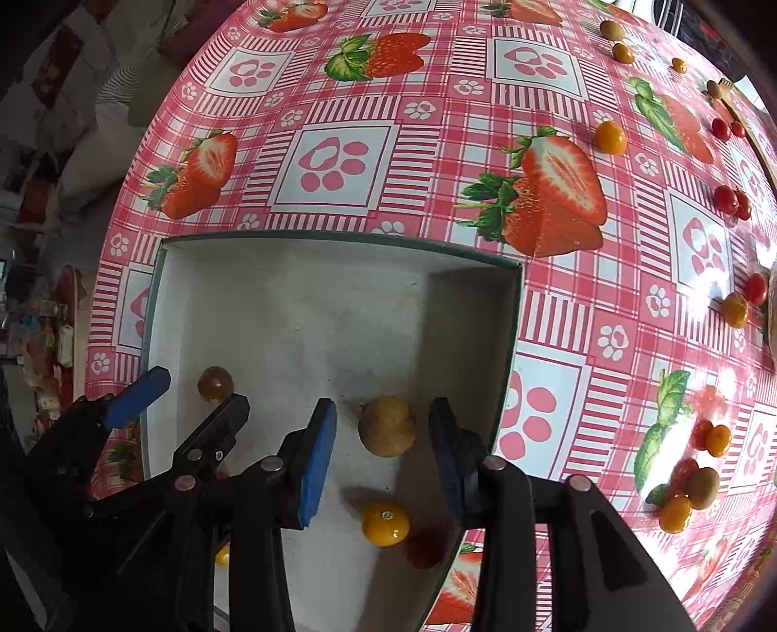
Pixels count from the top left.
How far is the yellow tomato at pixel (x=384, y=521) from where the picture was taken (centimetres)? Leave out the unit.
12.2
Edge to edge, how wide is the kiwi at pixel (x=387, y=426) (centimetres)? Leave out the unit.
2.5
